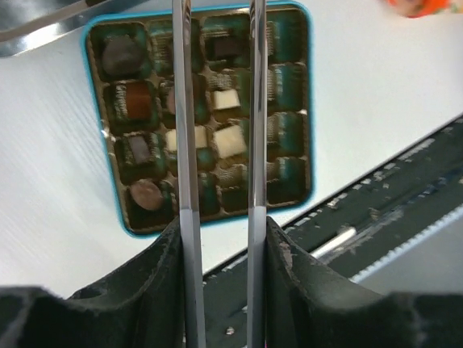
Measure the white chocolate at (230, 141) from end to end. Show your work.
True size ≈ 2.5 cm
Edge pixels: (217, 146), (242, 137)
Size in pixels = √((242 − 217)² + (146 − 137)²) = 27 px
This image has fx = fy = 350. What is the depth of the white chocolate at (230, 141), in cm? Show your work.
Depth = focal length × true size ÷ size in pixels = 350 × 2.5 ÷ 27 = 32.4 cm
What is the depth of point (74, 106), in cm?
31.4
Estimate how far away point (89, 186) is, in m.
0.340
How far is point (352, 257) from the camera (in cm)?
44.0
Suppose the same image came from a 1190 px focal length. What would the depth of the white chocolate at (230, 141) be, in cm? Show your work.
Depth = focal length × true size ÷ size in pixels = 1190 × 2.5 ÷ 27 = 110.2 cm
